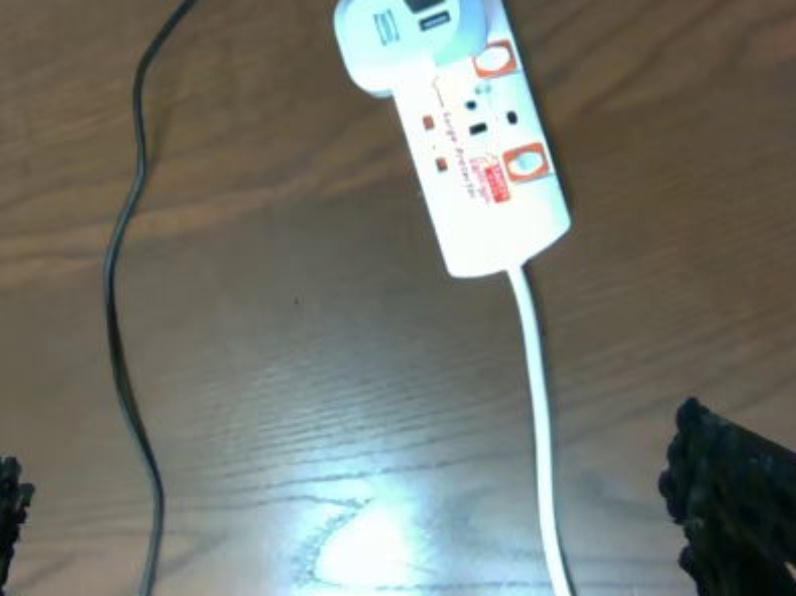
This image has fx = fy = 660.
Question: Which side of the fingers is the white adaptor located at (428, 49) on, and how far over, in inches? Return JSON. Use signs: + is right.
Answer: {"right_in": 1.9}

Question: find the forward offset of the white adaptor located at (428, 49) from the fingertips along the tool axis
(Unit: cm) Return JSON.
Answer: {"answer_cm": 23.6}

